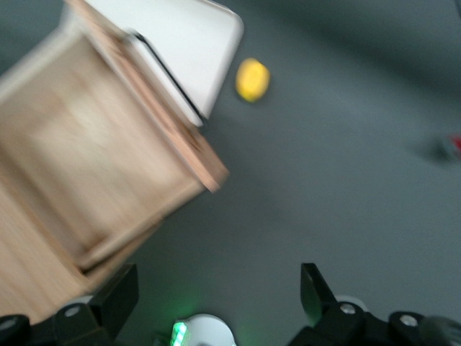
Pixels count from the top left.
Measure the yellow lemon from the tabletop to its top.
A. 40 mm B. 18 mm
A. 40 mm
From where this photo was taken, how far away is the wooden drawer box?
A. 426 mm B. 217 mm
A. 426 mm
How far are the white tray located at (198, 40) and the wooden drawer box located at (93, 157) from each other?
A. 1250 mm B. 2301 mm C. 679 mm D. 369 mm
D. 369 mm
